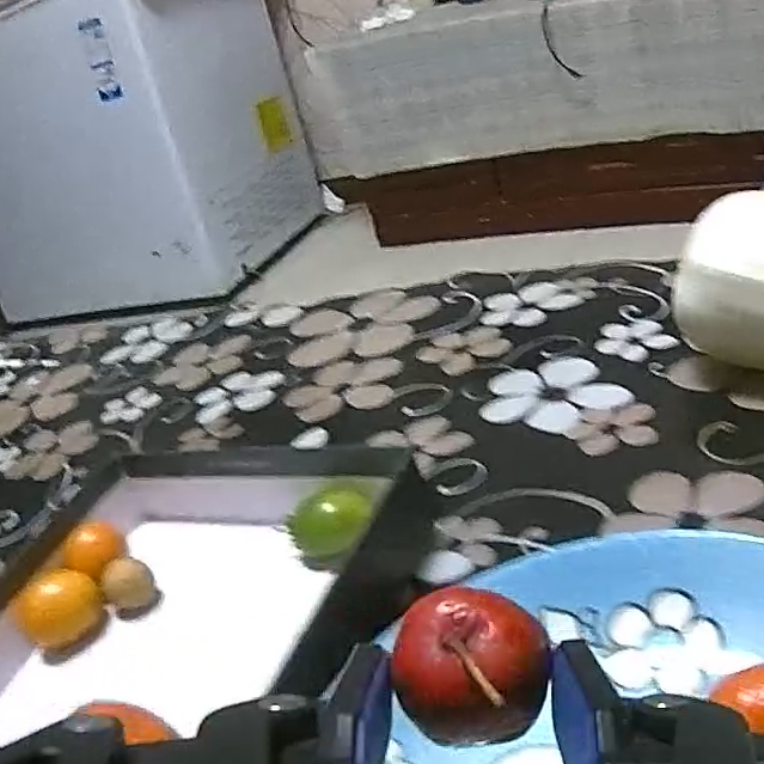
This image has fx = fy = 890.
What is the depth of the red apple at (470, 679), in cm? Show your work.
Actual span ≈ 2.5 cm
Opposite edges: (470, 588), (470, 744)
Span in the image = 744 − 588 = 156 px
Depth = focal length × actual span ÷ span in the image = 890 × 2.5 ÷ 156 = 14.3 cm
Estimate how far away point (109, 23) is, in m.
1.640
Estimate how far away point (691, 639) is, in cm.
28.8
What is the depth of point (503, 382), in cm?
48.1
